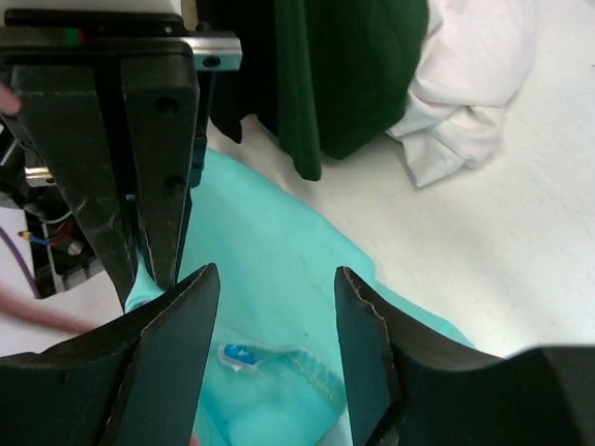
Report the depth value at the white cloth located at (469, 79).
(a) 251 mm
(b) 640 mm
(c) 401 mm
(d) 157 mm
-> c
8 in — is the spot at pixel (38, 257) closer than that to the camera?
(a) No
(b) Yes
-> a
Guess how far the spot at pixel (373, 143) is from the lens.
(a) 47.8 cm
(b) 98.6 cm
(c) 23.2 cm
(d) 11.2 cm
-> a
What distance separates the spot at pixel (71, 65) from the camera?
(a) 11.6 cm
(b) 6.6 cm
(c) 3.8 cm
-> a
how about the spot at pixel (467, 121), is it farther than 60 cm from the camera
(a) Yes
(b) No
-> b
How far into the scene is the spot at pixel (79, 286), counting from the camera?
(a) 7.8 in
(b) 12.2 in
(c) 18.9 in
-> c
